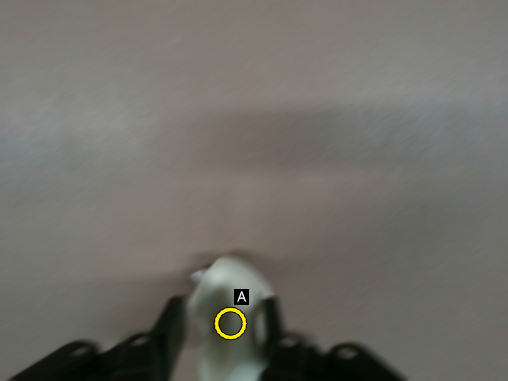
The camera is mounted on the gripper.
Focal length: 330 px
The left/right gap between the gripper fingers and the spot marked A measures 0.5 centimeters right.
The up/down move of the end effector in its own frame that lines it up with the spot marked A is 1.1 centimeters up.
